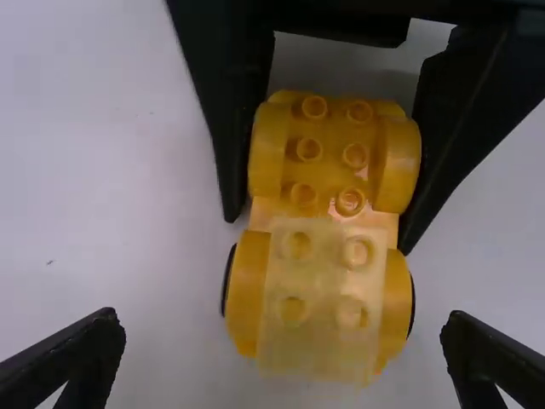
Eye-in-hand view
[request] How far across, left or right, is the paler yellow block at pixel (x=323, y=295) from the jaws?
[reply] Right: 1.2cm
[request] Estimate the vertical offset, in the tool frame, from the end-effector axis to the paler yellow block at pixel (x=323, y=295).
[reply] Up: 0.8cm
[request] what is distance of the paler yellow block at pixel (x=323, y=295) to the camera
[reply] 9.6cm
